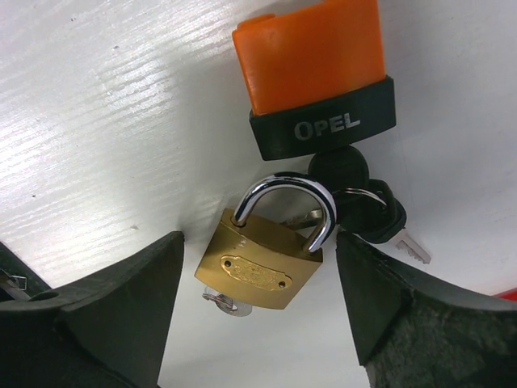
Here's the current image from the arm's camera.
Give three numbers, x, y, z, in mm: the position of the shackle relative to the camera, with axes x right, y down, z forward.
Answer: (15, -5, 112)
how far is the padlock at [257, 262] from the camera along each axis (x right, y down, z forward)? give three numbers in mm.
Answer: (-2, 27, 131)
